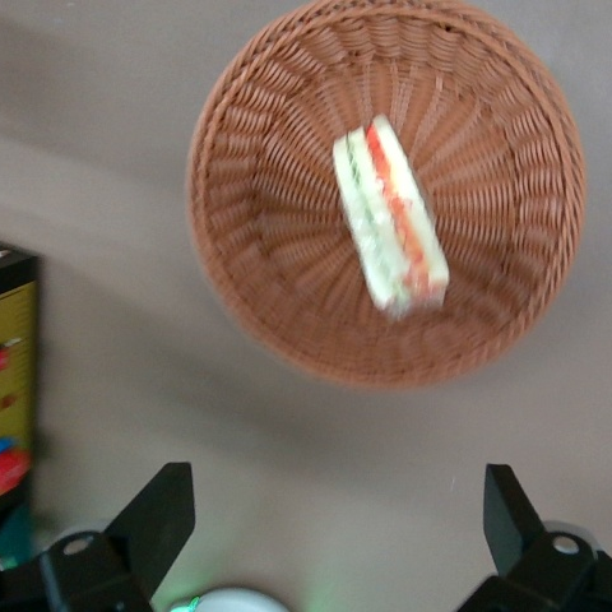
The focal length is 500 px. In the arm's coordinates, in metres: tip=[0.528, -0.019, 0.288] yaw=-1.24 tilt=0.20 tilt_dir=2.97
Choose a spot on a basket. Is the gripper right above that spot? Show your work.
Basket: pixel (480, 115)
Going straight down, the gripper lands at: (383, 311)
Error right in the image ≈ 0.066 m
Error up in the image ≈ 0.120 m
Image right, in the arm's axes = (cos(yaw), sin(yaw)) = (cos(-1.24), sin(-1.24)) = (0.325, -0.946)
Image up, in the arm's axes = (-sin(yaw), cos(yaw)) = (0.946, 0.325)
Move = error right × image right + error up × image up = 0.066 × (0.325, -0.946) + 0.120 × (0.946, 0.325) = (0.135, -0.023) m
Target = tip + move = (0.528, -0.019) + (0.135, -0.023) = (0.663, -0.042) m
Length of the move = √(0.135² + (-0.023)²) = 0.137 m
Lined up (within 0.02 m)? 0.137 ≥ 0.02, so no
